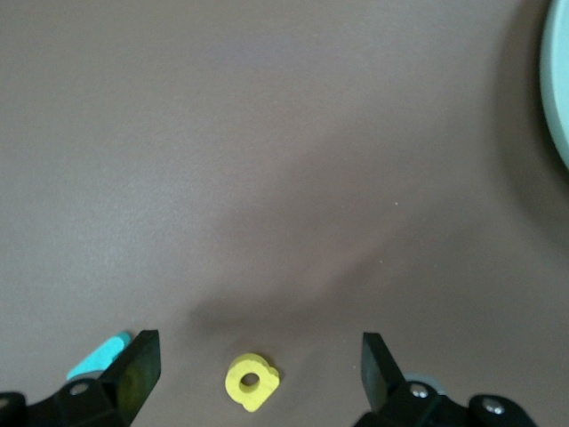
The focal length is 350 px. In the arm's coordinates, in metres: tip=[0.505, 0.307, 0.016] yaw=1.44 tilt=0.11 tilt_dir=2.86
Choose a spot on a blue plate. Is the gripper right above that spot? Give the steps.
Blue plate: at (554, 66)
Where the gripper would land: (265, 322)
Offset right in the image ~ 0.145 m
Offset up in the image ~ 0.132 m
Image right, in the arm's axes = (cos(yaw), sin(yaw)) = (cos(1.44), sin(1.44)) = (0.130, 0.991)
Image up, in the arm's axes = (-sin(yaw), cos(yaw)) = (-0.991, 0.130)
Move = offset right * image right + offset up * image up = 0.145 * (0.130, 0.991) + 0.132 * (-0.991, 0.130) = (-0.112, 0.161) m
New position = tip + move = (0.505, 0.307) + (-0.112, 0.161) = (0.393, 0.468) m
Distance to move = sqrt((-0.112)**2 + 0.161**2) = 0.196 m
Lined up (within 0.02 m)? 0.196 >= 0.02, so no
